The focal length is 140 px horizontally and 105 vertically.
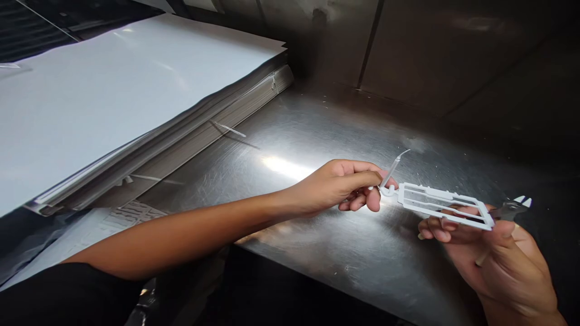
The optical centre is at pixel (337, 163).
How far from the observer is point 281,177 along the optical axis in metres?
0.273

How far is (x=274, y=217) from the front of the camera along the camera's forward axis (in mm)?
166

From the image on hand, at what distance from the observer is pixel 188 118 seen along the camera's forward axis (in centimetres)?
22.9

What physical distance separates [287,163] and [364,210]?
0.190 m

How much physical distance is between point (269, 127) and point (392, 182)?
0.305 m

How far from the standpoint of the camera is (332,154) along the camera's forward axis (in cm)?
30.4

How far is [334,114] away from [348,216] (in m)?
0.306

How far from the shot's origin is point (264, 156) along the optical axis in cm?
29.4

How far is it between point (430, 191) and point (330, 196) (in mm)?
120

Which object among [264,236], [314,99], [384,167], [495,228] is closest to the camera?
[495,228]

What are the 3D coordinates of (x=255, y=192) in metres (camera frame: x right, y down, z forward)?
(-0.149, 0.071, 0.262)

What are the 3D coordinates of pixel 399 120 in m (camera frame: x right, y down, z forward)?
(0.160, -0.145, 0.371)

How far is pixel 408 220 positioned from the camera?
262mm

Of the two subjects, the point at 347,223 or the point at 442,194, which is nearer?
the point at 442,194

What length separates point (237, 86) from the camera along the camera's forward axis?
0.882 ft

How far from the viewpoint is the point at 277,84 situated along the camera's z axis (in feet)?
1.142

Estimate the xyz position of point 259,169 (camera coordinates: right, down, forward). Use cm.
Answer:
(-15.0, 1.7, 27.9)

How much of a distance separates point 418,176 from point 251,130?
39.1cm

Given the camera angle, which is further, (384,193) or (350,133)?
(350,133)

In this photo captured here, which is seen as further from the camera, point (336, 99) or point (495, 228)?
point (336, 99)

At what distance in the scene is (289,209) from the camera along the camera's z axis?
15.8 centimetres

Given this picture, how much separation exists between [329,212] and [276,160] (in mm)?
167

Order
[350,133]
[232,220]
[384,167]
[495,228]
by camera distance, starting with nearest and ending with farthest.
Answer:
[495,228]
[232,220]
[384,167]
[350,133]
